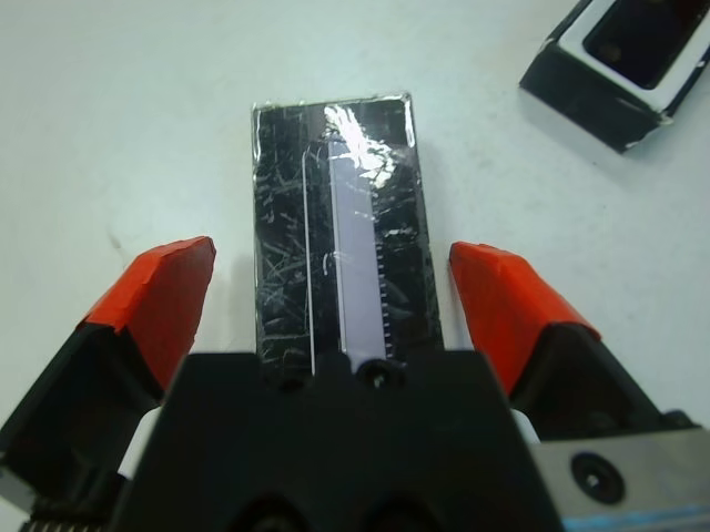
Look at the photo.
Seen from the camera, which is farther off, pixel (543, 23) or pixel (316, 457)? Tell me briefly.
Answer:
Looks like pixel (543, 23).
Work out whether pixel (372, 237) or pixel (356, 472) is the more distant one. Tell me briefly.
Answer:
It would be pixel (372, 237).
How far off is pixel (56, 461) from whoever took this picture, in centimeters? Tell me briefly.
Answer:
Looks like 5.6 cm.
